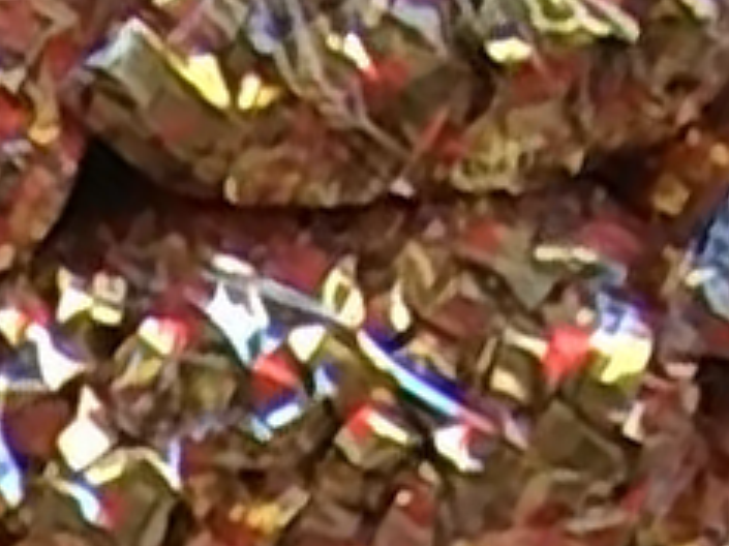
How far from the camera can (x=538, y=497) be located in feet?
3.949

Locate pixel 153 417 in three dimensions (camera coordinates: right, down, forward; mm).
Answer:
(-112, 77, 1177)

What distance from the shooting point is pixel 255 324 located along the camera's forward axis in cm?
118.6

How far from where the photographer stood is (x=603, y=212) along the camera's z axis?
126.1cm

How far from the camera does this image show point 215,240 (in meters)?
1.219

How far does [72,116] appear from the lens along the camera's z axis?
1143mm

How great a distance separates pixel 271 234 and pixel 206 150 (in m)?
0.066

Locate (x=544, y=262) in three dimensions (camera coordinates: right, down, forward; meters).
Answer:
(0.099, -0.006, 1.225)

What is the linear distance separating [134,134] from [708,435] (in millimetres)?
378

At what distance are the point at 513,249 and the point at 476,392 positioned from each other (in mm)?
88

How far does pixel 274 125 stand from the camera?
3.928 feet

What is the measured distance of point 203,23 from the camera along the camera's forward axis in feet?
3.760

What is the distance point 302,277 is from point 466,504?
15.1 centimetres

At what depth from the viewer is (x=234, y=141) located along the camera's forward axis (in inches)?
47.19

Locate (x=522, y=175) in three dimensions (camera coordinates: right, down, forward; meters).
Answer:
(0.088, -0.055, 1.245)

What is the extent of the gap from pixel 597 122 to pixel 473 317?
129 mm

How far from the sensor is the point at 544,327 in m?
1.208

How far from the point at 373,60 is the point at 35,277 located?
0.707 ft
